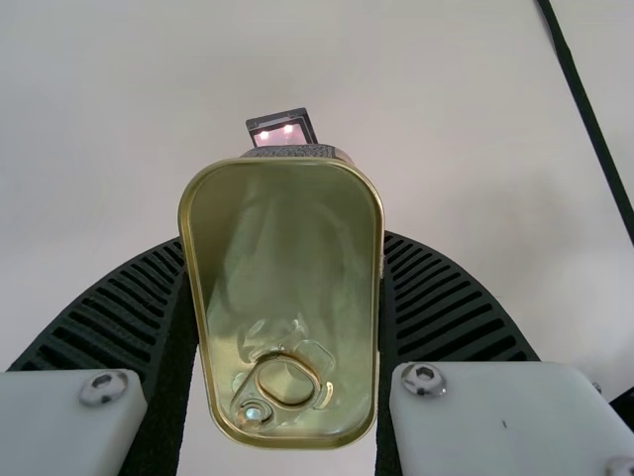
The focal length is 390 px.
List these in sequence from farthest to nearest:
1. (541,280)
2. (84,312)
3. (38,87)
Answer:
(541,280)
(38,87)
(84,312)

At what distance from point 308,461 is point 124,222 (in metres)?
0.254

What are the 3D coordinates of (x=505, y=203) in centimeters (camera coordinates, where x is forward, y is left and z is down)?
(43.2, -21.2, -3.1)

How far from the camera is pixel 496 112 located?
45.0 cm

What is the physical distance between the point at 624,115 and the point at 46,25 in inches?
26.54

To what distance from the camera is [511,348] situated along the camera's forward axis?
80 millimetres

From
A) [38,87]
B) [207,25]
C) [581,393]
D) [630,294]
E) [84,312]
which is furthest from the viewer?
[630,294]

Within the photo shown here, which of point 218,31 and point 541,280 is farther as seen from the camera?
point 541,280

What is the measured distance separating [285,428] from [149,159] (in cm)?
27.9

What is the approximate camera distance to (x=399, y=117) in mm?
409

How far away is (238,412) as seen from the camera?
11.8 centimetres

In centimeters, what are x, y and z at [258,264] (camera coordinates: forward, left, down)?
(10.9, 1.7, 0.9)

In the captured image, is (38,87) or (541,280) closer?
(38,87)

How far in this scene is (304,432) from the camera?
0.120m

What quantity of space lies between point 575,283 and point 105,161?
0.503m

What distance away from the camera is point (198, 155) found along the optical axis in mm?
343

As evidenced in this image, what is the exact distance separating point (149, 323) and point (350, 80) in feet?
1.192

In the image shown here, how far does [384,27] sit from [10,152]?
376 millimetres

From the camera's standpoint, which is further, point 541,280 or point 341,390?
point 541,280

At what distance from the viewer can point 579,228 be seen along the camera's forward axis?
45.8 cm

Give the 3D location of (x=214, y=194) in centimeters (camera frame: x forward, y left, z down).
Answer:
(10.3, 2.7, -1.0)

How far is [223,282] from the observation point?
4.34 inches

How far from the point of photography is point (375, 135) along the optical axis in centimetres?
39.8
